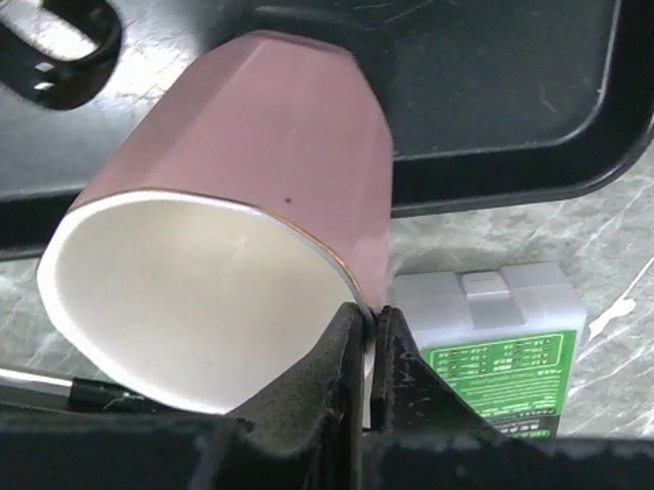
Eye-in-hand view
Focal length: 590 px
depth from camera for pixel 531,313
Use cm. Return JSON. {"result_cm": 25.8}
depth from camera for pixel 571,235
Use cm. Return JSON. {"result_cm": 28.1}
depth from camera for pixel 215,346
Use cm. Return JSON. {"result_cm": 18.3}
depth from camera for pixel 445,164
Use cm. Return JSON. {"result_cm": 25.0}
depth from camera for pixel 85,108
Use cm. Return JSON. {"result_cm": 23.5}
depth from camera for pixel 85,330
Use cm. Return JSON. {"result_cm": 15.7}
